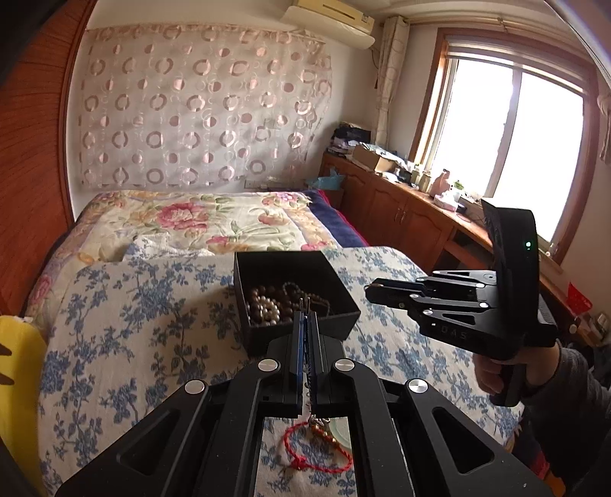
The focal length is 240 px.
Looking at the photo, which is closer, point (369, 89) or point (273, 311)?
point (273, 311)

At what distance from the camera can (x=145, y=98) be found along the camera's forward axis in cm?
118.7

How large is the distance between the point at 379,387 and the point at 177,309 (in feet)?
0.909

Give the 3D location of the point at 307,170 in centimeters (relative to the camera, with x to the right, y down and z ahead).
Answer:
(2.4, -89.3, 222.9)

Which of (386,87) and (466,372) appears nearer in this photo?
(466,372)

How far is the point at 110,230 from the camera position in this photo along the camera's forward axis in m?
0.751

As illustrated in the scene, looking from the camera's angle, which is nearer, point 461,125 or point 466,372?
point 466,372

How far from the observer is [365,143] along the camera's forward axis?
200.9 centimetres

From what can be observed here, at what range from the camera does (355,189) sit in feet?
6.196

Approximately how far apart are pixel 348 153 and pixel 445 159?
89.6cm

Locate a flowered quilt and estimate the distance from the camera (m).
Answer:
[199, 222], 1.017 m

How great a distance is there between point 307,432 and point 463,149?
6.844 feet

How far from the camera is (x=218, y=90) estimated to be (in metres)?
1.444

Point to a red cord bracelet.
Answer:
[317, 455]

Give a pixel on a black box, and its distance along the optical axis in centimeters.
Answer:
(294, 298), 32.7 centimeters

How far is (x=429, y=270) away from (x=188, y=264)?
4.631 ft

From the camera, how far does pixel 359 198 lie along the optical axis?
73.19 inches

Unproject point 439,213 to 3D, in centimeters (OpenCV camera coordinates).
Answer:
(82.0, -28.9, 125.2)

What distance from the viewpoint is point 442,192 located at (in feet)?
4.650

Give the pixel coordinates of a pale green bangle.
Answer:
(338, 428)

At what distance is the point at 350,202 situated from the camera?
6.428 ft
